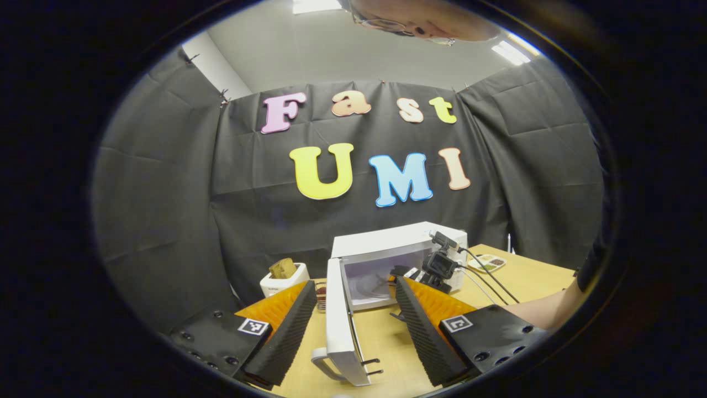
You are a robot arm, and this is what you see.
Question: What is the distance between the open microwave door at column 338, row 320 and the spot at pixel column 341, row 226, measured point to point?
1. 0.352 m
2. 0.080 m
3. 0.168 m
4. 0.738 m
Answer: 4

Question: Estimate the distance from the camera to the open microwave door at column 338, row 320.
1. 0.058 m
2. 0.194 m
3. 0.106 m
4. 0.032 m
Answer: 2

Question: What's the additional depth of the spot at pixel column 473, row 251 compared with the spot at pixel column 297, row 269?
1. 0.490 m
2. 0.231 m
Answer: 2

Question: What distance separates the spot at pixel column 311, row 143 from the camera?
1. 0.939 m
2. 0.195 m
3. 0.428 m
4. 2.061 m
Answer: 1

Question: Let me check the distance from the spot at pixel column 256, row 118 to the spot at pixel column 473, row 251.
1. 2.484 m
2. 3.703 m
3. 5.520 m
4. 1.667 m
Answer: 4

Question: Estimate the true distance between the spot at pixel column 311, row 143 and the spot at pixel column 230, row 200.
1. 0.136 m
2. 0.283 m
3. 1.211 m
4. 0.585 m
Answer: 4

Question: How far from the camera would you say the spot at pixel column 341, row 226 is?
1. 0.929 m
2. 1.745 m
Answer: 1

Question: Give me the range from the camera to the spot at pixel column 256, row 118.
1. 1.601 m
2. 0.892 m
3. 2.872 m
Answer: 2

